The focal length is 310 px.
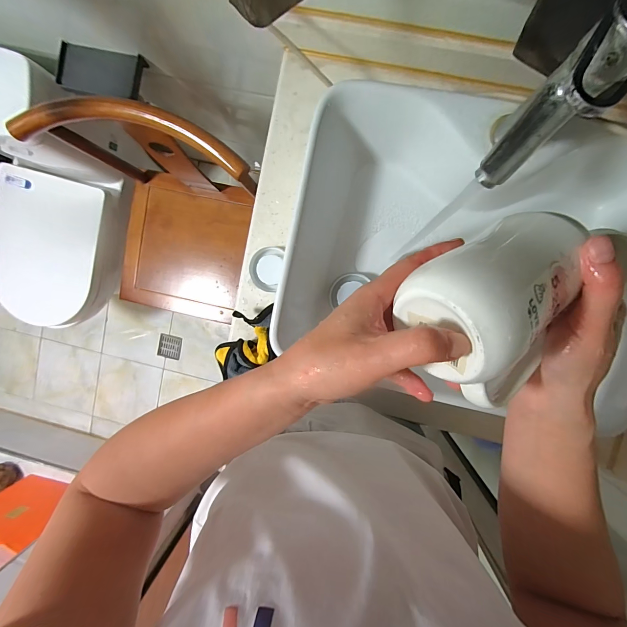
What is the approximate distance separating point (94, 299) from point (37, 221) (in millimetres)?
359

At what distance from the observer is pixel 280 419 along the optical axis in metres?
0.215

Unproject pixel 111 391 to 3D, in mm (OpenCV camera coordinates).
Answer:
(-892, 342, 1387)

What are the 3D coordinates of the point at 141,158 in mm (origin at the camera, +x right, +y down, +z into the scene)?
(-522, -470, 955)

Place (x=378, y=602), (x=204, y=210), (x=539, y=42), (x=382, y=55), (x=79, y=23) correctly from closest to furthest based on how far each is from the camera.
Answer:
(x=378, y=602)
(x=539, y=42)
(x=382, y=55)
(x=79, y=23)
(x=204, y=210)

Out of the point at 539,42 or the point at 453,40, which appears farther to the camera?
the point at 453,40

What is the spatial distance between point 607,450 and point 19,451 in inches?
75.57

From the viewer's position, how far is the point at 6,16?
58.5 cm

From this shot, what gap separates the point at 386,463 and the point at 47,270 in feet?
4.455

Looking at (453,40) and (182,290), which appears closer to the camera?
(453,40)

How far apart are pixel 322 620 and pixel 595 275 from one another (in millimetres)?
245

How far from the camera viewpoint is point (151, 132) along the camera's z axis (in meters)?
0.635

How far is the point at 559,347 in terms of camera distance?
21.2cm

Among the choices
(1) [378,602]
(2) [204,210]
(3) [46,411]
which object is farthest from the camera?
(3) [46,411]

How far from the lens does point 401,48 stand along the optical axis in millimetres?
449

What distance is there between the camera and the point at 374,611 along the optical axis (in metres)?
0.164

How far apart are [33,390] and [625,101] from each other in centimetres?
202.4

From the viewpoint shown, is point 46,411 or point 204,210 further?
point 46,411

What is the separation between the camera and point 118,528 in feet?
0.723

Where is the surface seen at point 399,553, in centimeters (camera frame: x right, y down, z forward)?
(5.5, 15.4, 20.1)

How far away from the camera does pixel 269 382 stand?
0.198m

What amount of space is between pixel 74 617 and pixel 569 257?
35.5 cm

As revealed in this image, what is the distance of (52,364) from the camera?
54.87 inches
